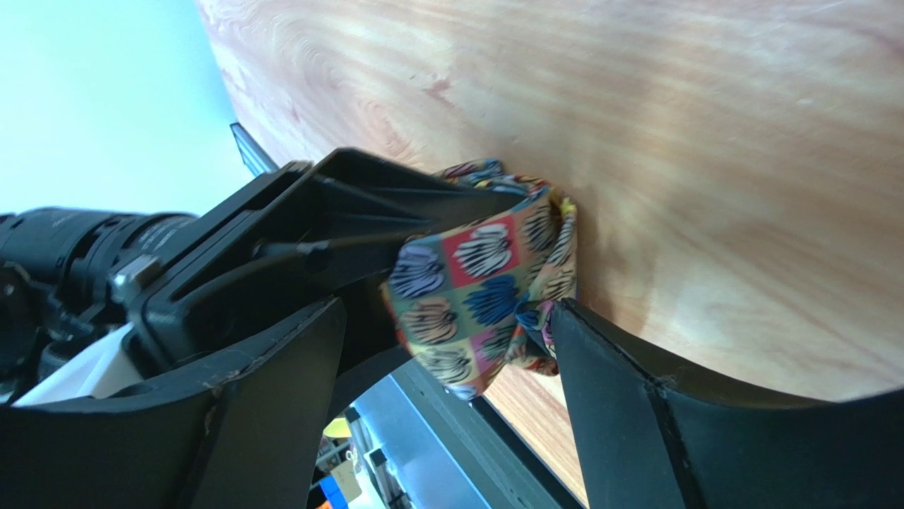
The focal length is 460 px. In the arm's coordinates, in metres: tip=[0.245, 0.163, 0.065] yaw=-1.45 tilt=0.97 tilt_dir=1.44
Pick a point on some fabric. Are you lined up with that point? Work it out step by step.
Fabric: pixel (482, 274)
Going straight down, the gripper lands at: (444, 305)
Error right in the picture ~ 0.003 m
Error up in the picture ~ 0.009 m
Picture right, in the arm's axes = (cos(yaw), sin(yaw)) = (cos(-1.45), sin(-1.45)) = (0.121, -0.993)
Picture up, in the arm's axes = (-sin(yaw), cos(yaw)) = (0.993, 0.121)
Move = error right * picture right + error up * picture up = 0.003 * (0.121, -0.993) + 0.009 * (0.993, 0.121) = (0.009, -0.002) m
Goal = tip + move = (0.245, 0.163) + (0.009, -0.002) = (0.254, 0.161) m
Distance to move = sqrt(0.009**2 + (-0.002)**2) = 0.009 m
Lined up (within 0.02 m)? 0.009 < 0.02, so yes
